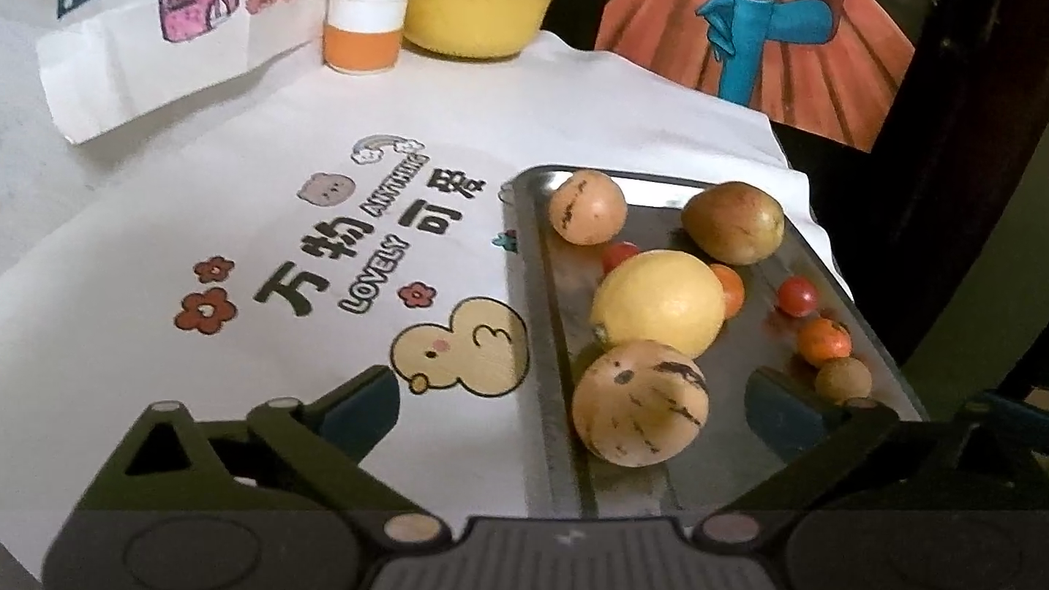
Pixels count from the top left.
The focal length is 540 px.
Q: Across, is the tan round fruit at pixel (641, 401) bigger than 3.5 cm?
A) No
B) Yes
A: B
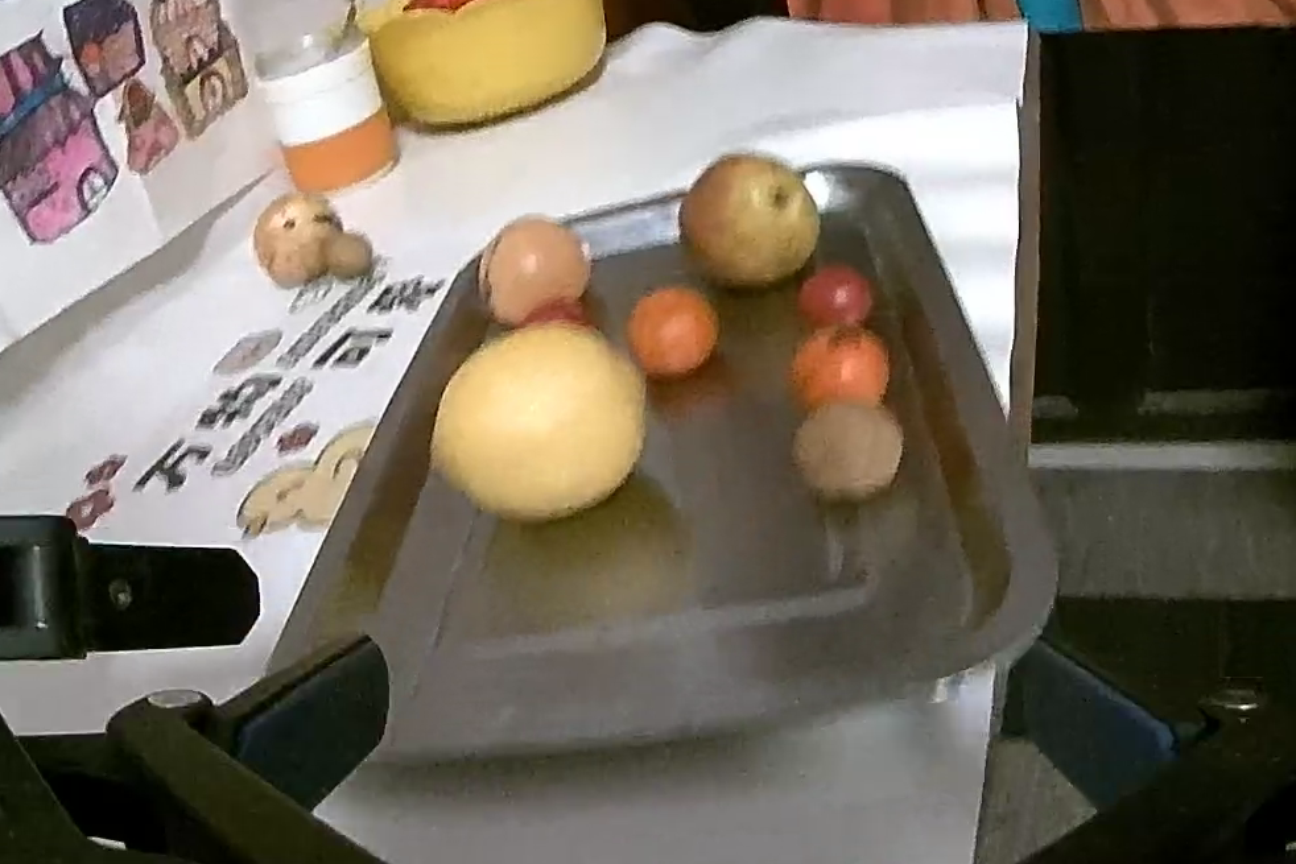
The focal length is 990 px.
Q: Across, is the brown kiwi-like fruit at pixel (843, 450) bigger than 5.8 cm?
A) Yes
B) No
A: B
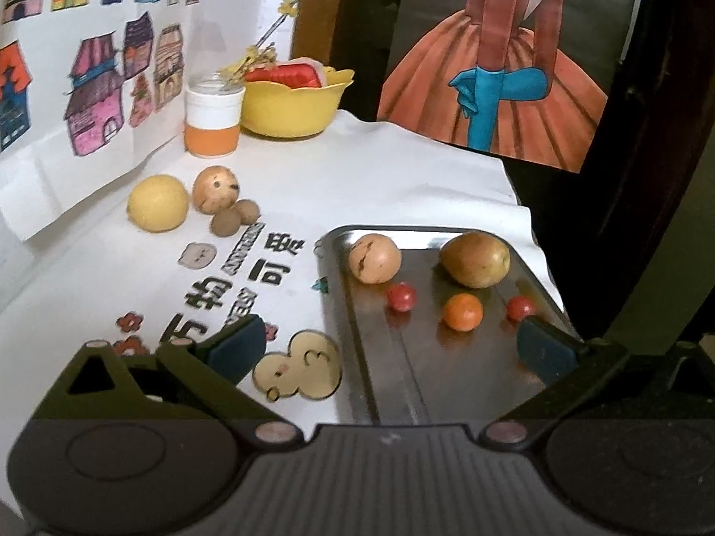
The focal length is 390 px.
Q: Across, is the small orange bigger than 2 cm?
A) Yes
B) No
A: A
